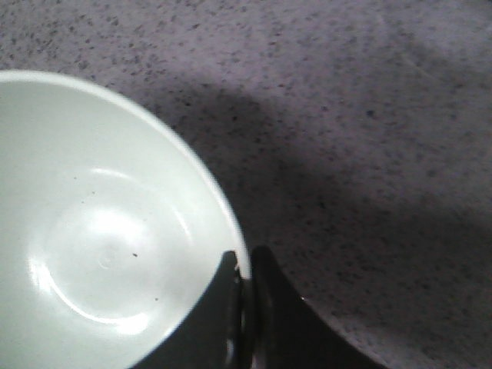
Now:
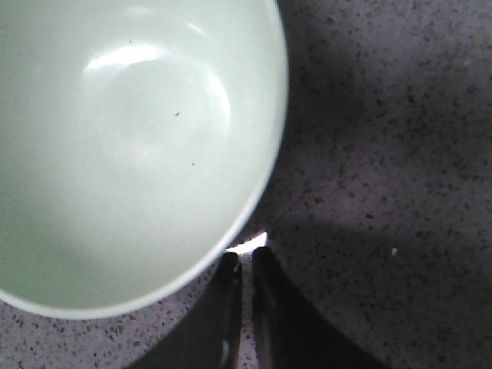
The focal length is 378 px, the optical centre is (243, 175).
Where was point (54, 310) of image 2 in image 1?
out of view
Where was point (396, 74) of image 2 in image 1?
[309, 186]
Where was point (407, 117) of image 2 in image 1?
[318, 220]
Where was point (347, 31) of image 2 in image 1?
[271, 150]
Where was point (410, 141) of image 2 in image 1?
[321, 239]
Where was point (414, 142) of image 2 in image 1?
[323, 240]
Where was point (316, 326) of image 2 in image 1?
on the gripper
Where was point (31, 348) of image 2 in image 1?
out of view
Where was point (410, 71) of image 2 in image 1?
[319, 184]
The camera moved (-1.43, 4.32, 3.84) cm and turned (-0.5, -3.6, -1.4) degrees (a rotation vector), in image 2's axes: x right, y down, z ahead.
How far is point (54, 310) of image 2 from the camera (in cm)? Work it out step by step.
Same point in image 1: out of view, so can't triangulate
Estimated depth ~ 10.9 cm
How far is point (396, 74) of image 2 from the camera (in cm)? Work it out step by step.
Same point in image 1: (309, 186)
Lens distortion: small
Without the rotation = (309, 186) rotated by (0.5, 3.6, 1.4) degrees = (334, 185)
Shift in y = 185 - 74 = 111 px
Pixels from centre = 185 - 175 = 10 px
Depth = (focal length * move down - pixels from centre * move ahead) / shift = (378 * 4.32 - 10 * 3.84) / 111 = (1632.96 - 38.4) / 111 = 1594.56 / 111 = 14.4 cm
